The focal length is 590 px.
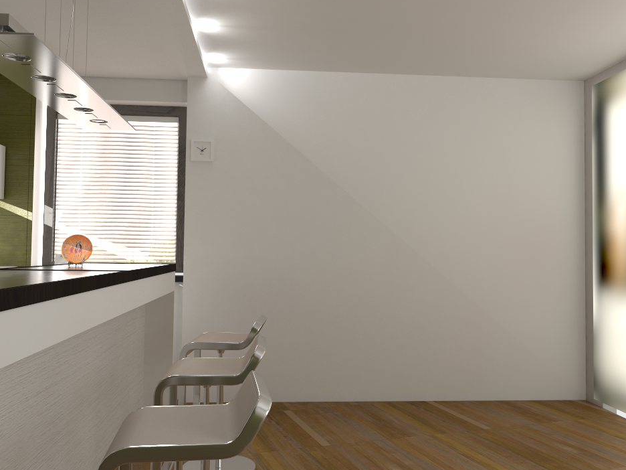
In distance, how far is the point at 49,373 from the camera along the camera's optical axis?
7.82 ft

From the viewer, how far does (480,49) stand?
4.39 meters

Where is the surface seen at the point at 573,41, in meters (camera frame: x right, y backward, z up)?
(1.85, -4.21, 1.38)

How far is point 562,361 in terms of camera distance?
5.09 m

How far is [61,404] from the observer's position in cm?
254

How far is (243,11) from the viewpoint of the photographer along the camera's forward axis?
12.3ft

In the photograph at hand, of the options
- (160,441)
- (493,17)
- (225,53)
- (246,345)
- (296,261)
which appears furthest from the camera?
(296,261)

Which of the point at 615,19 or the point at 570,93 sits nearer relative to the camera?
the point at 615,19

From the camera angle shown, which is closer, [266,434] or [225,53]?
[266,434]

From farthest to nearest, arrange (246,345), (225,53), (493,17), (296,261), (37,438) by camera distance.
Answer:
(296,261) > (225,53) > (493,17) > (246,345) > (37,438)

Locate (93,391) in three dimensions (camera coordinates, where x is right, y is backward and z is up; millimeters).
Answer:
(-1112, -3006, -790)

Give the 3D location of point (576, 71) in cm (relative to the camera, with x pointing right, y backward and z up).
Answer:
(219, -492, 135)

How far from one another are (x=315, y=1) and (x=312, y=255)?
6.86 feet

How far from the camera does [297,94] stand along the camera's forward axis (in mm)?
4963

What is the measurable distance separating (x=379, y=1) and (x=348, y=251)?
6.85 feet

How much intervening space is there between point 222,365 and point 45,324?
94cm

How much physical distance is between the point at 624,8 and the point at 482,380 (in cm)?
301

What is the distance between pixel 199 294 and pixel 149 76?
1848 mm

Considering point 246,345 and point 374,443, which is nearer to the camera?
point 246,345

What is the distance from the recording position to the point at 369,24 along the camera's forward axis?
3.94 metres

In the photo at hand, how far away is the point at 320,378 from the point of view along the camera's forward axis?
4918mm

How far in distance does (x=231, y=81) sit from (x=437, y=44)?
5.59 feet

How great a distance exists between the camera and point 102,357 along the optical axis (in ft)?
10.4
